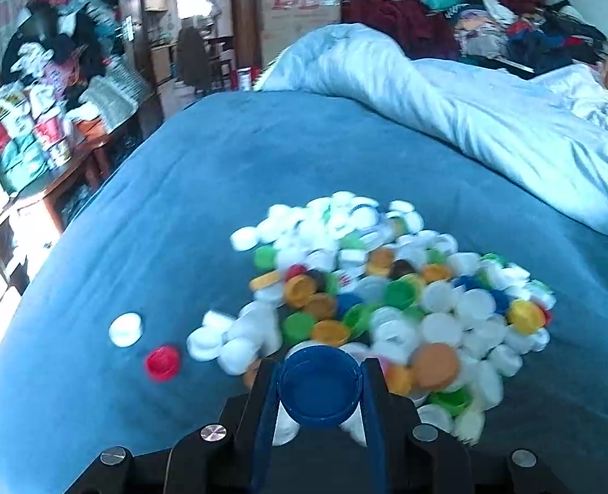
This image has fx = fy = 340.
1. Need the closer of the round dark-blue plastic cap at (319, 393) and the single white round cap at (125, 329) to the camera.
the round dark-blue plastic cap
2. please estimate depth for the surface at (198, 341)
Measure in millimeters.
276 millimeters
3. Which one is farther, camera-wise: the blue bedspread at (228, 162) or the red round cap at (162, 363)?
the blue bedspread
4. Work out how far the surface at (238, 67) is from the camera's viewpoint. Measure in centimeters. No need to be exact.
182 centimeters
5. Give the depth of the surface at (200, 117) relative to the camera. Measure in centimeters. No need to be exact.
88 centimeters
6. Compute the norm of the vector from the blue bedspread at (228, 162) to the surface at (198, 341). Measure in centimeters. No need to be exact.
41 centimeters
